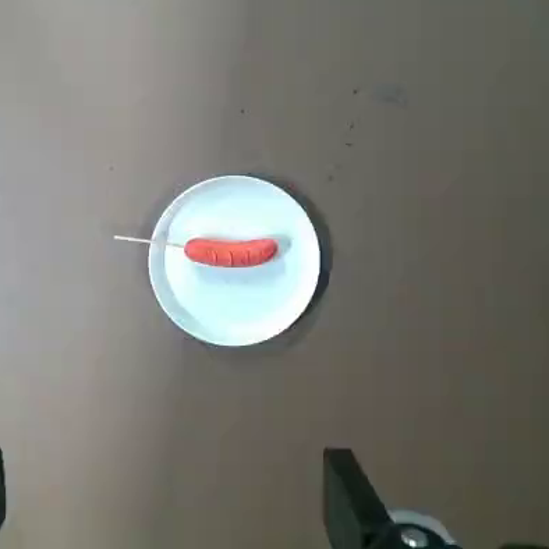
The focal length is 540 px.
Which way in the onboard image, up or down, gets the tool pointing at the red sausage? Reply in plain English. Judging by the wrist camera, the tool tip reaches alignment with the red sausage by moving up.
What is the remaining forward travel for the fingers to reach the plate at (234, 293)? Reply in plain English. The fingertips would draw even with the plate after a forward move of 17.4 in.
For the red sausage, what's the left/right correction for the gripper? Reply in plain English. The horizontal offset in the image from the tool tip to the red sausage is 1.7 in to the right.
